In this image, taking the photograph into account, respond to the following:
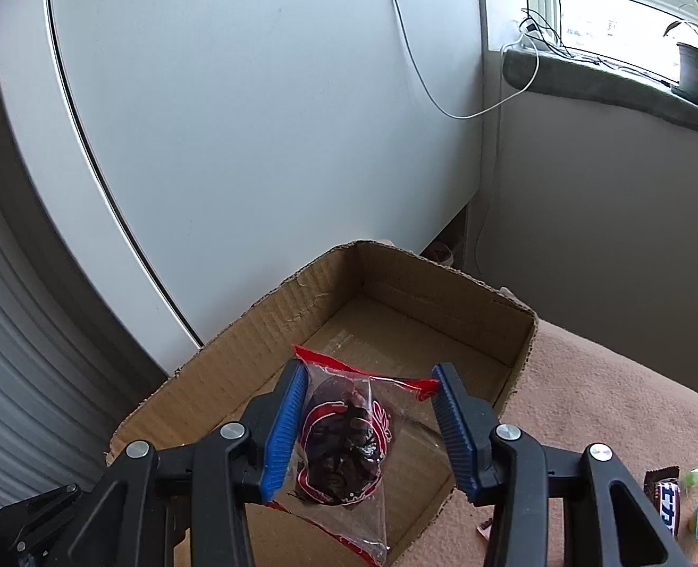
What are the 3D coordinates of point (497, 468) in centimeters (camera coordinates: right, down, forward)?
(3.4, 4.3, 6.2)

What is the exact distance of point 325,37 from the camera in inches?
9.30

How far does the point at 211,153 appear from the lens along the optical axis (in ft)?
0.696

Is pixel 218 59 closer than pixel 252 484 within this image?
No

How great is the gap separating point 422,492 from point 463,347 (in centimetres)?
12.0

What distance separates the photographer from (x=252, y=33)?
0.612 feet

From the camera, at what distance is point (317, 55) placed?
241 millimetres

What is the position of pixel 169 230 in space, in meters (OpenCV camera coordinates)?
(-0.129, -0.038, 0.209)

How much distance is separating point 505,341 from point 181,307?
0.250 meters

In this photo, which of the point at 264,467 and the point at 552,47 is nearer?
the point at 264,467

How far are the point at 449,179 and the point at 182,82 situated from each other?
1.537 ft

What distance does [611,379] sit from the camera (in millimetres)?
194

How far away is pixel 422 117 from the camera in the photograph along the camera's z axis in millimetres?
403

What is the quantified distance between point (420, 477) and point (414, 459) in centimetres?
1.4

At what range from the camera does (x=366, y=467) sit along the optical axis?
0.291ft

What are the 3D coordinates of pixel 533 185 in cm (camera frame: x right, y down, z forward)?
(37.1, -20.0, 56.5)

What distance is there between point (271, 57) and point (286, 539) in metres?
0.344

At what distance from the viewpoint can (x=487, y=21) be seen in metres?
0.417

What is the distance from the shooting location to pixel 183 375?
196 millimetres

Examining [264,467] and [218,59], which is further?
[218,59]

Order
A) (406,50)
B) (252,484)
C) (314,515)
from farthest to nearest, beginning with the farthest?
(406,50)
(314,515)
(252,484)

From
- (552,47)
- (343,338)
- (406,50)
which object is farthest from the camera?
(552,47)

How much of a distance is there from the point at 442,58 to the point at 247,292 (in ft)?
1.355
